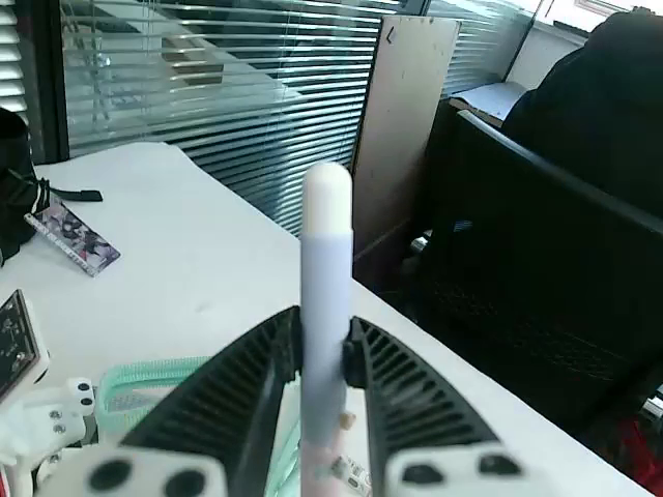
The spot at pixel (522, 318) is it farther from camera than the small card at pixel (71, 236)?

yes

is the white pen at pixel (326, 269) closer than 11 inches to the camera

yes

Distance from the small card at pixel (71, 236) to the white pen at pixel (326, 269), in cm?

51.6

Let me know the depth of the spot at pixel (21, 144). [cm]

48.6

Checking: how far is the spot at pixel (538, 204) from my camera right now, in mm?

668

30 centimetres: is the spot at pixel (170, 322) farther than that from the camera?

yes

